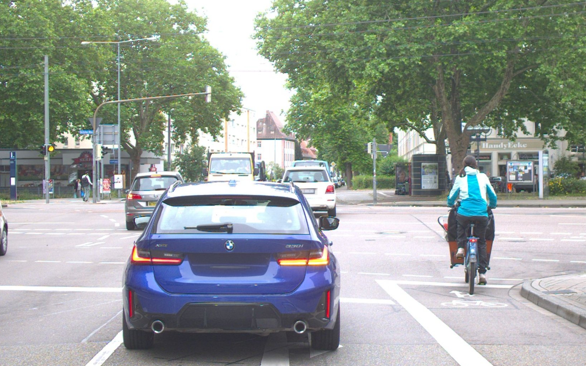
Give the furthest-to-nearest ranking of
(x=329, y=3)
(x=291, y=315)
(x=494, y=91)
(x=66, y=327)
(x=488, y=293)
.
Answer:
(x=494, y=91)
(x=329, y=3)
(x=488, y=293)
(x=66, y=327)
(x=291, y=315)

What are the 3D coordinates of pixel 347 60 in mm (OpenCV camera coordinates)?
(2987, -6699, 67320)

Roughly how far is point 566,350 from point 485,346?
718mm

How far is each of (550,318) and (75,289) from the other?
266 inches

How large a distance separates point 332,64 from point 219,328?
2451 inches

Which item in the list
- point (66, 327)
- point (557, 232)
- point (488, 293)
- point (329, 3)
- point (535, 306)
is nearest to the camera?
point (66, 327)

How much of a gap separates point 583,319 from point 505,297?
3134 mm

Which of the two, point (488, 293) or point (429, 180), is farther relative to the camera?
point (429, 180)

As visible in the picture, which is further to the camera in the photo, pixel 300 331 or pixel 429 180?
pixel 429 180

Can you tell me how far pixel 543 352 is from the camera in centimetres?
1070

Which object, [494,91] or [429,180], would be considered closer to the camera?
[494,91]

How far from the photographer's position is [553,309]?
1408cm

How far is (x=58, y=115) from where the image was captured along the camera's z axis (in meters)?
77.1

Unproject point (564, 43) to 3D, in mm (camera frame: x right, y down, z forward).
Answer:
(13204, -6763, 59339)

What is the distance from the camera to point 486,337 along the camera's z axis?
38.0ft

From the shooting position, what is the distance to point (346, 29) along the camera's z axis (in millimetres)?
61615

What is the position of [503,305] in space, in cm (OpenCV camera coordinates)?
(252, 145, 1463)

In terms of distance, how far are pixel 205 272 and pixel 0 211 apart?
14.2m

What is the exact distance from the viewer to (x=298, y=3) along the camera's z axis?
6555cm

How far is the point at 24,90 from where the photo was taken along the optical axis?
79.7 m

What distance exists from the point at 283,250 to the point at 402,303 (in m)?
5.72

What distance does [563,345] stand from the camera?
11.1 meters

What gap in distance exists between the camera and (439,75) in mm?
70008
